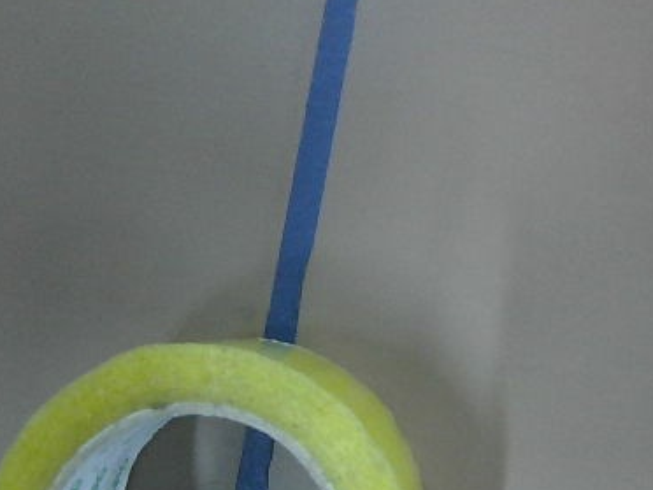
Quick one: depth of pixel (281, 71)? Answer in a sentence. The range from the camera to pixel (281, 71) is 25.9 cm.
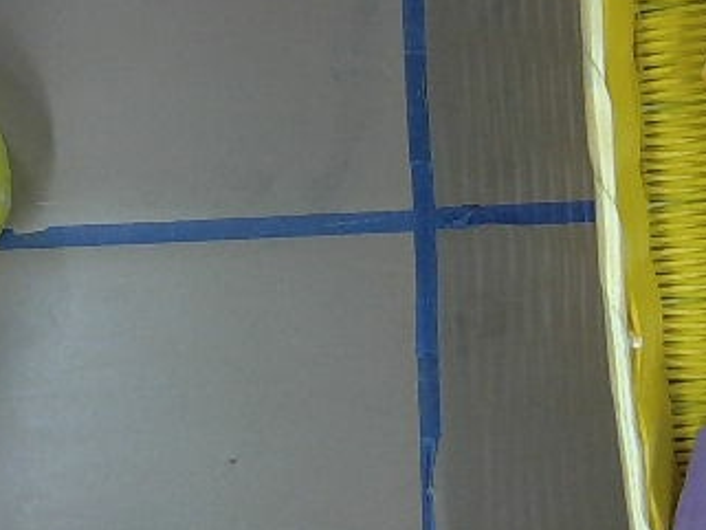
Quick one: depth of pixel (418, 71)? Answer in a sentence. The range from the camera to pixel (418, 71) is 46.2 cm.
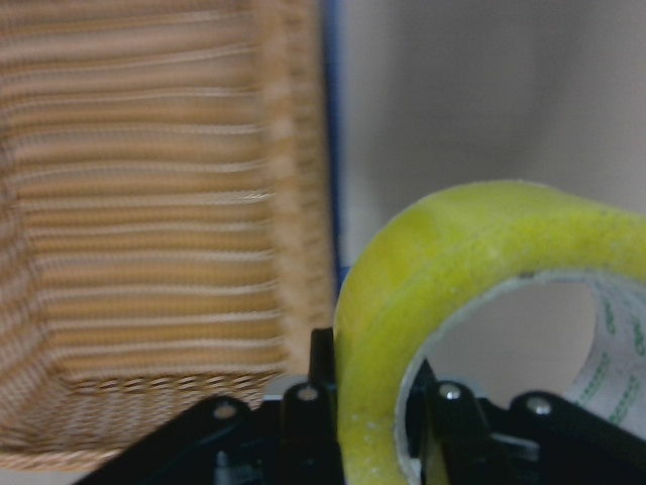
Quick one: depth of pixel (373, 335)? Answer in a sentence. The range from the camera to pixel (373, 335) is 11.0 cm.
